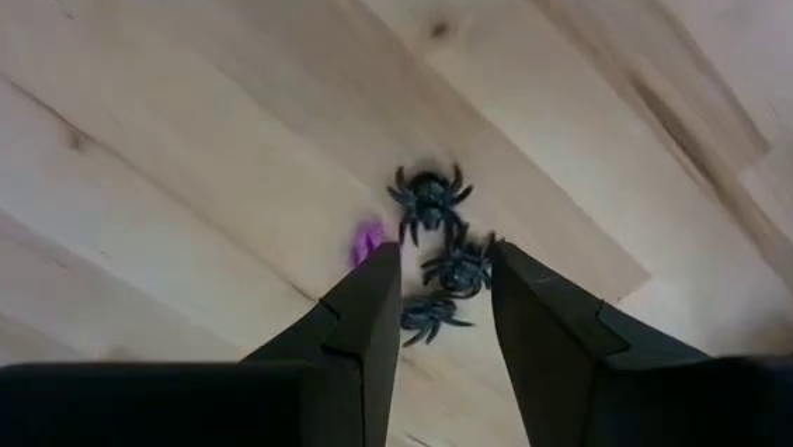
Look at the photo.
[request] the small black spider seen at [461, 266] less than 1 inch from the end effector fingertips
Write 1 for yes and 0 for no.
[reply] 0
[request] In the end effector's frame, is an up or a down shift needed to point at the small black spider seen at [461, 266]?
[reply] down
